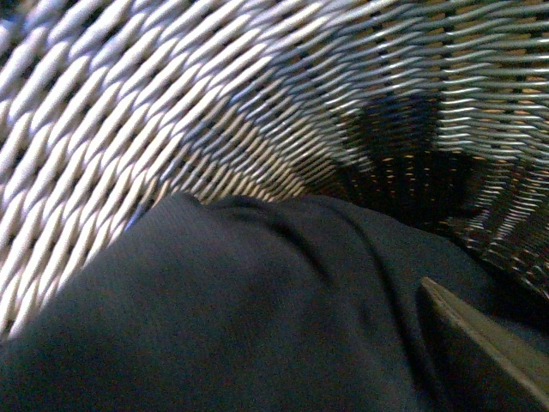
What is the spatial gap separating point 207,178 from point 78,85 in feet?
0.306

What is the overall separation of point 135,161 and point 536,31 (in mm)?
215

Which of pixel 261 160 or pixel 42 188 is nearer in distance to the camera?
pixel 42 188

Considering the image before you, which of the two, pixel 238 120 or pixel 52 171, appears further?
pixel 238 120

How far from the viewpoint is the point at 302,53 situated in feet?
0.632

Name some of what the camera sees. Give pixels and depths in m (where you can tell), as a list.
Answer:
- white-and-grey woven basket (172, 112): 0.180 m
- dark navy clothes (224, 310)

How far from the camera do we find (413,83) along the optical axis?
0.218 meters

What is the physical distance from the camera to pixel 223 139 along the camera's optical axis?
0.215m

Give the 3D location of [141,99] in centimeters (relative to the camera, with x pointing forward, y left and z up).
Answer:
(16.5, 6.5, 5.4)

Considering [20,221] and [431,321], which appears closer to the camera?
[431,321]

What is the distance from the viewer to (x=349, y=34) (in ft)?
0.614

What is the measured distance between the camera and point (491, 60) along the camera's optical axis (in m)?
0.192

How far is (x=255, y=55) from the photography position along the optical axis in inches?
7.06

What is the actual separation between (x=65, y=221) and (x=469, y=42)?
0.230 metres

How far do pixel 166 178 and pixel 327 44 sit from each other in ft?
0.391

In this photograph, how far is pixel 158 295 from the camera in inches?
3.05

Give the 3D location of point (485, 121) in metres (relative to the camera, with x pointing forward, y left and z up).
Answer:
(0.233, -0.145, 0.061)

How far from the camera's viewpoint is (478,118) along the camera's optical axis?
232 millimetres
